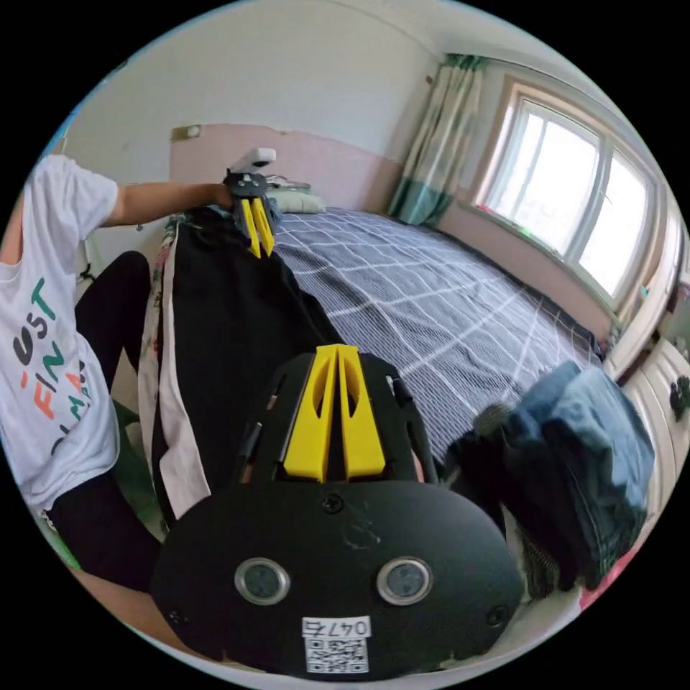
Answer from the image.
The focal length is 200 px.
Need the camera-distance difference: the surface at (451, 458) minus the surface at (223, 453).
68 mm

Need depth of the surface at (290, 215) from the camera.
1002 mm

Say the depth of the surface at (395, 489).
48 mm

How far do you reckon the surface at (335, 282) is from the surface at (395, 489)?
550 mm

